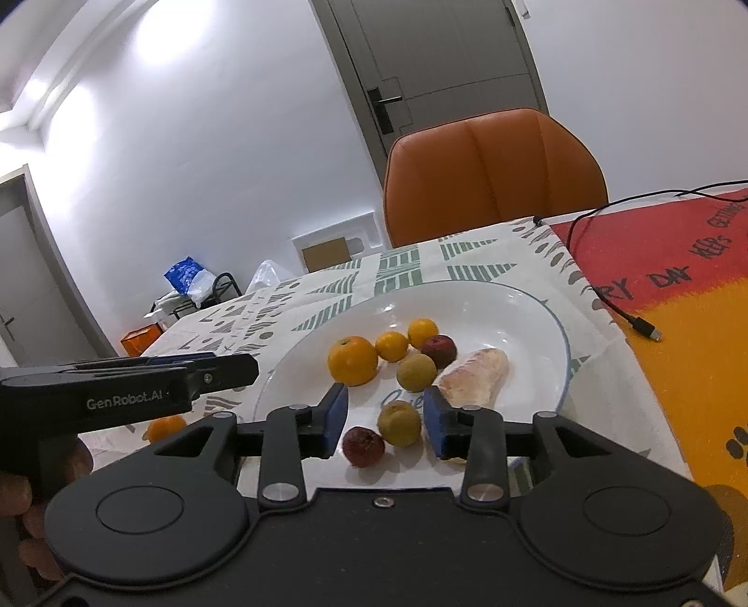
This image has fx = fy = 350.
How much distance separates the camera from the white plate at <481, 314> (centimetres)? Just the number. 25.5
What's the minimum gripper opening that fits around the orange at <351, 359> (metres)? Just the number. 0.038
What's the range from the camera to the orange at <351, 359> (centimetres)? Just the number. 25.1
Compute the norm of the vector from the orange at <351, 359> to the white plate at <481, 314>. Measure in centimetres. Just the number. 10.2
